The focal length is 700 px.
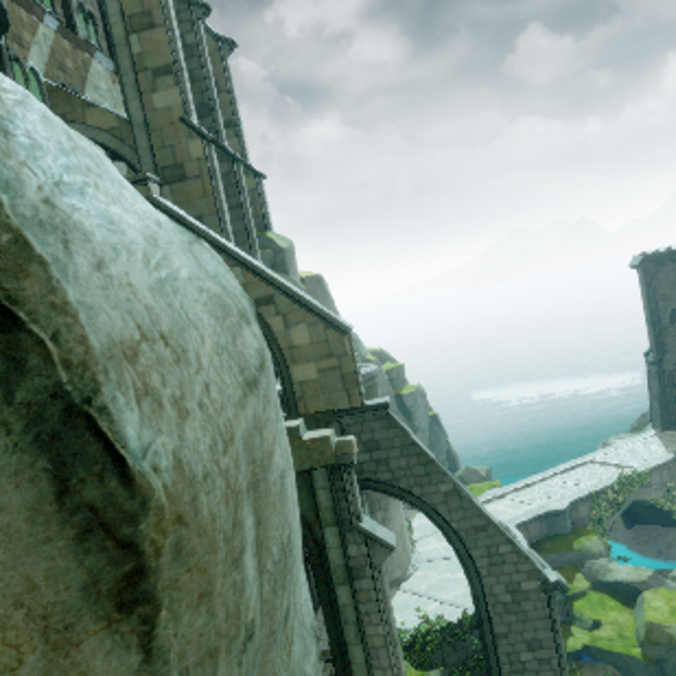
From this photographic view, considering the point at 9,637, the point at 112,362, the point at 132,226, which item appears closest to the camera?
the point at 9,637

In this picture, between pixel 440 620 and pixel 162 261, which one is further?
pixel 440 620

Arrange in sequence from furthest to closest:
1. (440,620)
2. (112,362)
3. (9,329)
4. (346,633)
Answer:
1. (440,620)
2. (346,633)
3. (112,362)
4. (9,329)

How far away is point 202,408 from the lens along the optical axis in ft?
5.15

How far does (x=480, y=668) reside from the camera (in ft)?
70.8

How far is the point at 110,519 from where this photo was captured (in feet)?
4.26

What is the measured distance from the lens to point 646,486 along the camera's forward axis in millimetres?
33801

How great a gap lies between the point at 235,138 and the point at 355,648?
24.0 m

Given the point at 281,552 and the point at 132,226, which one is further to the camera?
the point at 281,552

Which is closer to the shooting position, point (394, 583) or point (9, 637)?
point (9, 637)

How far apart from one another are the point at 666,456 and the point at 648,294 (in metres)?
9.37

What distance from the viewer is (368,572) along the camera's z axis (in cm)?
1679

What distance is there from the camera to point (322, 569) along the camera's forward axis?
17079mm

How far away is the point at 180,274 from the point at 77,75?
30.0m

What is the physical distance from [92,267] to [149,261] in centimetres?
24

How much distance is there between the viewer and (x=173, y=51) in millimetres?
24360

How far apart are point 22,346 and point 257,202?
32.7m

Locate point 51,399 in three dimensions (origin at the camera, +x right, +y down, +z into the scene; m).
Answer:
(-0.54, 0.11, 1.28)

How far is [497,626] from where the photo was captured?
20623 millimetres

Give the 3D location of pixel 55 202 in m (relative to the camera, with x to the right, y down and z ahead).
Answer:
(-0.61, -0.29, 1.47)

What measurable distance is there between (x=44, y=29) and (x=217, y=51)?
8950mm

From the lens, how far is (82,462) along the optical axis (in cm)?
128

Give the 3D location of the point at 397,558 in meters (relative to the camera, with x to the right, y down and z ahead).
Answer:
(2.13, 8.40, 26.62)
